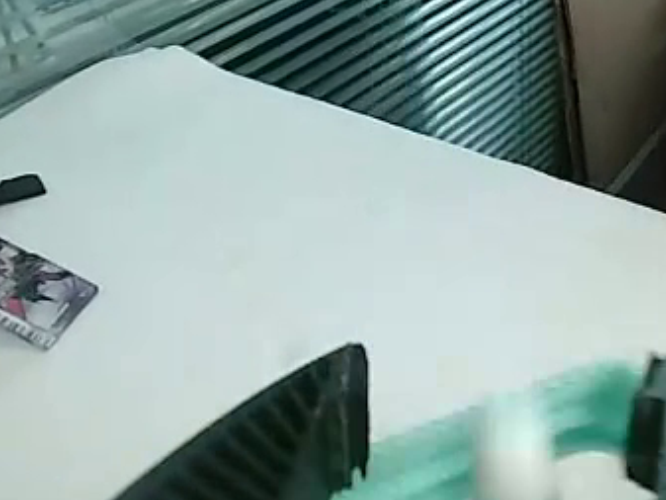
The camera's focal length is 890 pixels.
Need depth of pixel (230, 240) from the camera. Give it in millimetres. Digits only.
528
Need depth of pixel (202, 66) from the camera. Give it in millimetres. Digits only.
700
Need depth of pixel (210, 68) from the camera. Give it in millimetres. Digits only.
697
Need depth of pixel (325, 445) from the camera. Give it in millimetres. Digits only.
115
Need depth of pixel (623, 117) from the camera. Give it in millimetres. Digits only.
1329
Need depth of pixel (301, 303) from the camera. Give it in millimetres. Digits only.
479
